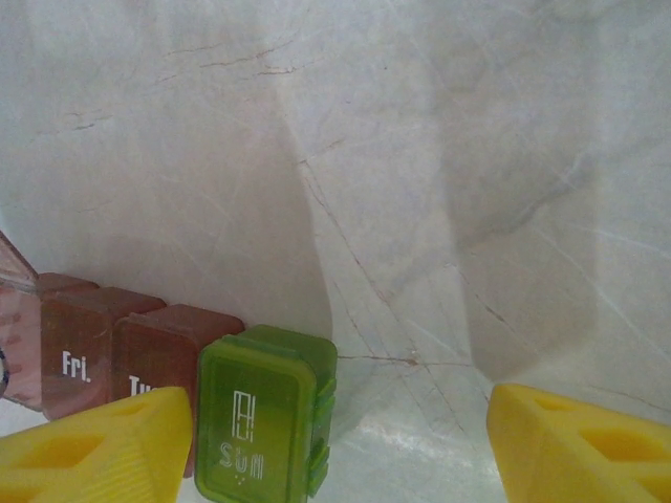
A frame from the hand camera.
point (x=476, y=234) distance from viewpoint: 9.4 cm
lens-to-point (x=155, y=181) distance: 12.6 cm
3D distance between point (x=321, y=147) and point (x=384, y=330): 4.9 cm
